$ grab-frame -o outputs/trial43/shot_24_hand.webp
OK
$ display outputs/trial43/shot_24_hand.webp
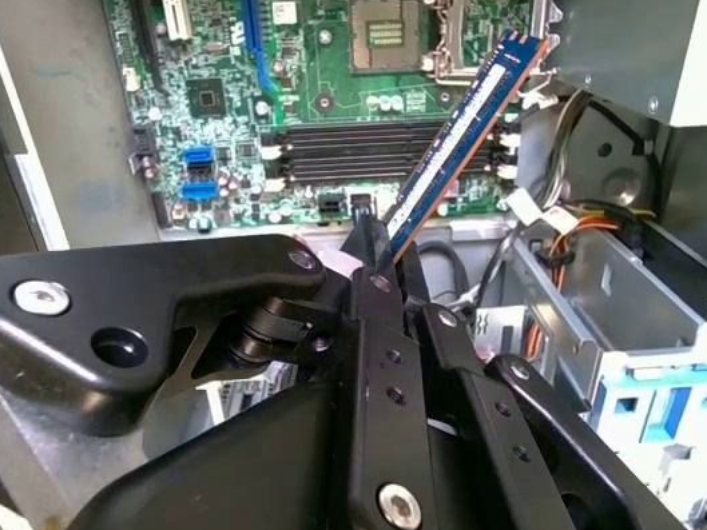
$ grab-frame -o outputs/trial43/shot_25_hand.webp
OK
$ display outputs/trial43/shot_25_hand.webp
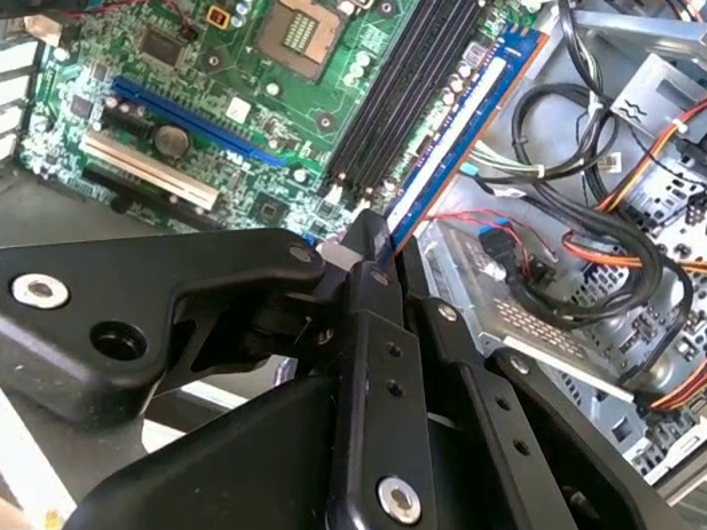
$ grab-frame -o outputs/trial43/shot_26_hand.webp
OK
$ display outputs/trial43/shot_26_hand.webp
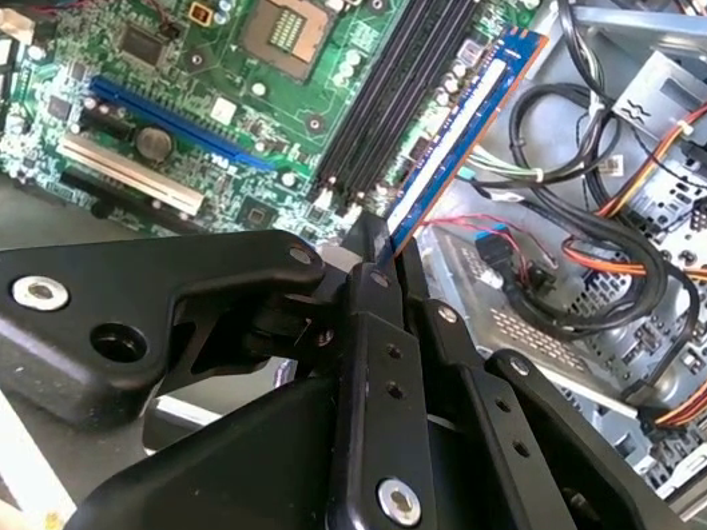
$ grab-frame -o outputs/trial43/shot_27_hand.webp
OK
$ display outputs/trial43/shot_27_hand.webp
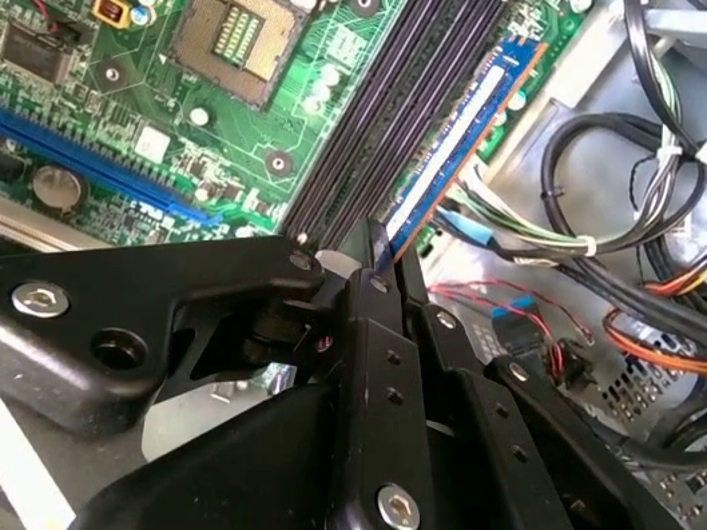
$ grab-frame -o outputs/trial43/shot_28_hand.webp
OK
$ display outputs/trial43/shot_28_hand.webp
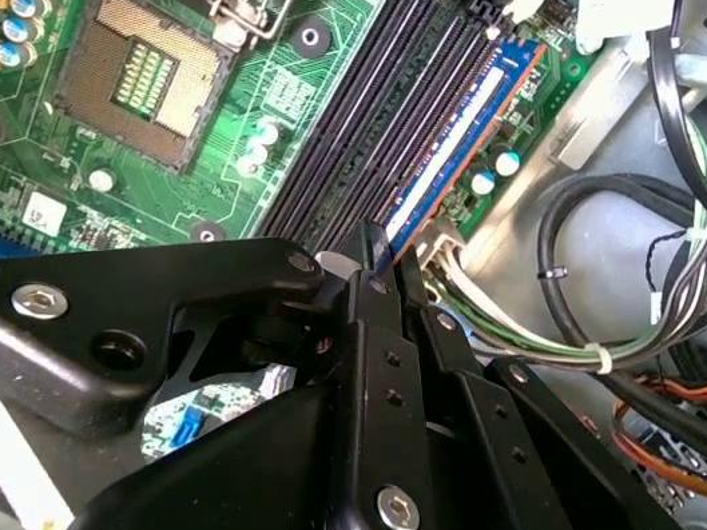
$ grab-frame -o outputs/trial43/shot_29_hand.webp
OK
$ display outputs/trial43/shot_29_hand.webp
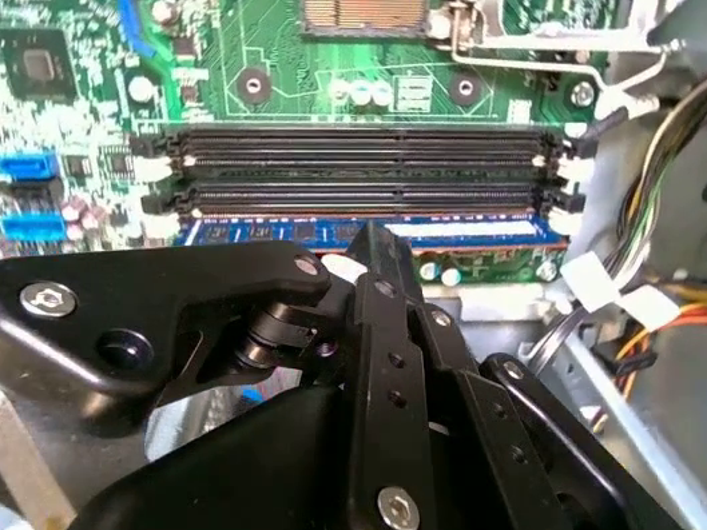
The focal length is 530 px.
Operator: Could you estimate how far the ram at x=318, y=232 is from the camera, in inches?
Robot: 7.4 inches
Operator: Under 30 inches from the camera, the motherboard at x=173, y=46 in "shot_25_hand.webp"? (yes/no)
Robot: yes
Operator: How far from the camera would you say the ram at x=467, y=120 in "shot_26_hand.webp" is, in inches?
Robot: 5.7 inches
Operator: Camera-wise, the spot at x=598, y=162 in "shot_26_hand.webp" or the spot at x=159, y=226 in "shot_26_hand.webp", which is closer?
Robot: the spot at x=598, y=162 in "shot_26_hand.webp"
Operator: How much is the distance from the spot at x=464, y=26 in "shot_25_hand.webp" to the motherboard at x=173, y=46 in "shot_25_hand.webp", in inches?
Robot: 6.8 inches
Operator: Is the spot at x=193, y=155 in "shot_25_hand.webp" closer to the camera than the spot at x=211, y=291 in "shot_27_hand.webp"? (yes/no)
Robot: no
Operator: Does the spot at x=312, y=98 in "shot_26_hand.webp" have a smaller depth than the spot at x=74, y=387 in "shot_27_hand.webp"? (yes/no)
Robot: no
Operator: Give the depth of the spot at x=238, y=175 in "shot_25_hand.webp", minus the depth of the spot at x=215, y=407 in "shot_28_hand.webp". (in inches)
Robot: 5.1 inches
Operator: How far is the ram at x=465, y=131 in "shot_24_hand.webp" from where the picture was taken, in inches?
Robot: 5.6 inches
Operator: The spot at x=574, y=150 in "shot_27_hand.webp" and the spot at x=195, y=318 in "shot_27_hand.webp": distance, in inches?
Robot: 8.6 inches
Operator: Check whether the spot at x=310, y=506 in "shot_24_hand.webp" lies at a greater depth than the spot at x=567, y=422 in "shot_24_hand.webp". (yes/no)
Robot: no
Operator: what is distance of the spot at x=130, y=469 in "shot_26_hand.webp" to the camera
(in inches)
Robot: 2.4 inches
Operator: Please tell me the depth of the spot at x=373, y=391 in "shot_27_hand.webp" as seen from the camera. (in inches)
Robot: 3.2 inches
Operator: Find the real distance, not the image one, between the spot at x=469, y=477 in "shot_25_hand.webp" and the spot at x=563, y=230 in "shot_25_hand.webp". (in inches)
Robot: 13.4 inches
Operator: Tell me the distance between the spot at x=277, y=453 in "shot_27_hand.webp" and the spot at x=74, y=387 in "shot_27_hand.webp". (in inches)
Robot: 1.1 inches
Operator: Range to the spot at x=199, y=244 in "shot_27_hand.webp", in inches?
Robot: 3.9 inches
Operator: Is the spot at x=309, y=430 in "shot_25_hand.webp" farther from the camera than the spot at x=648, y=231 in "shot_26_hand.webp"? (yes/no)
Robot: no
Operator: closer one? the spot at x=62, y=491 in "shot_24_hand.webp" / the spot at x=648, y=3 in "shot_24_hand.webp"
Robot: the spot at x=62, y=491 in "shot_24_hand.webp"
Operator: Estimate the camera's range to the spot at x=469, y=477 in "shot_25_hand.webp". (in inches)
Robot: 3.1 inches
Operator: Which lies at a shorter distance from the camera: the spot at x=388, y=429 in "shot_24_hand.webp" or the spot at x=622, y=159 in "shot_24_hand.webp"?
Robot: the spot at x=388, y=429 in "shot_24_hand.webp"
